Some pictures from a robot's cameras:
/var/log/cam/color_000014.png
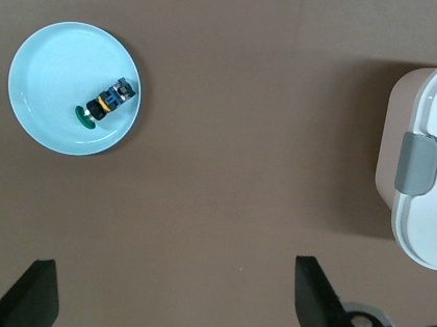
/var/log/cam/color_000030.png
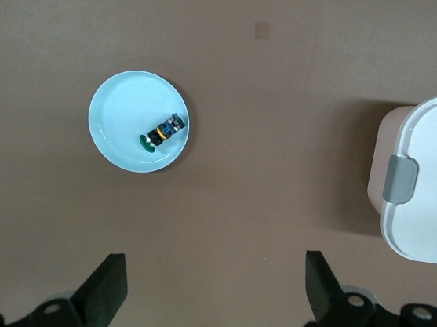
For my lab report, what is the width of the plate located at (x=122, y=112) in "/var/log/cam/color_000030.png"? I'd put it at 186 millimetres.
